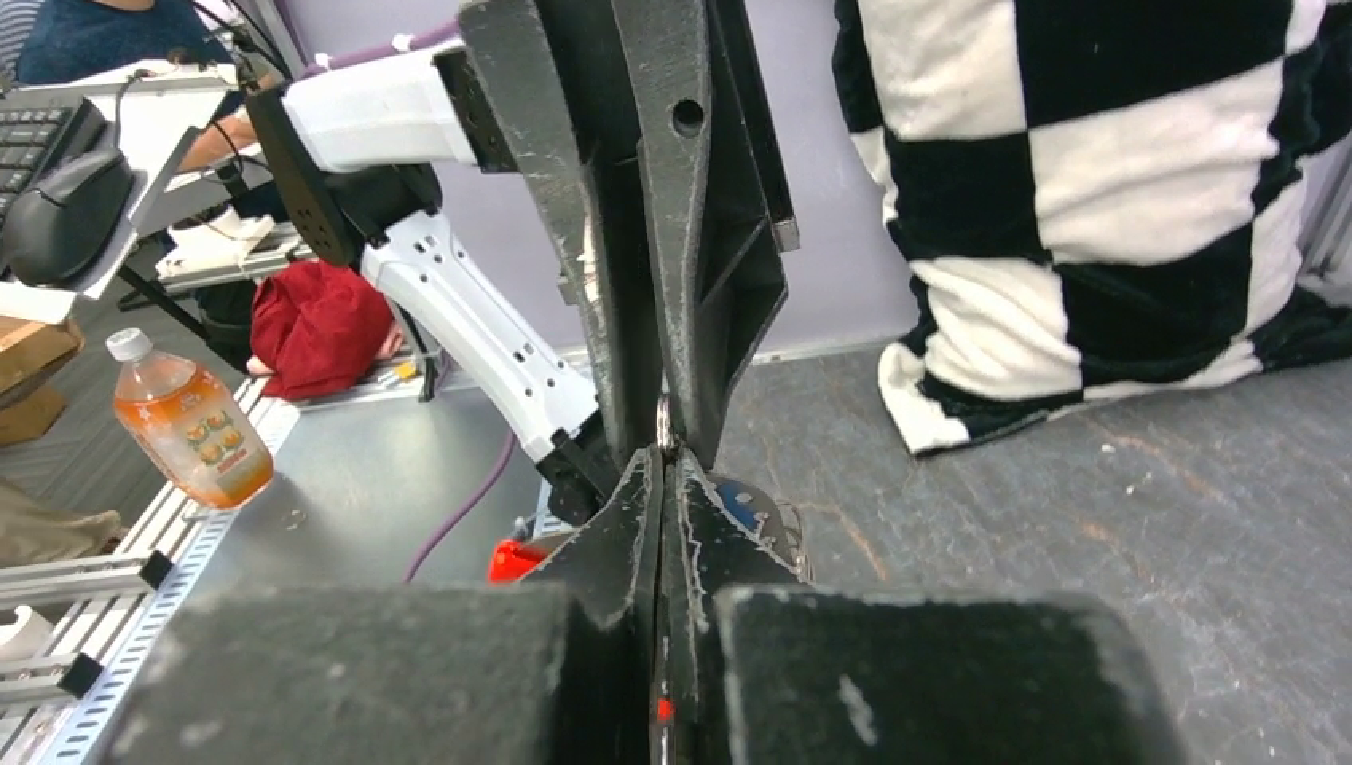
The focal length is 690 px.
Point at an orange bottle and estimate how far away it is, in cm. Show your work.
Position in the image: (176, 410)
Edge pixels: (115, 333), (248, 497)
Apparent span = sqrt((248 - 115)**2 + (497 - 333)**2) = 211 px
Real span ~ 20.0 cm
Depth = focal length * real span / apparent span = 690 * 20.0 / 211 = 65.4 cm
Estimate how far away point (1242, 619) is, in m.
0.46
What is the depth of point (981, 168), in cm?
52.3
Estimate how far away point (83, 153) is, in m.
0.47
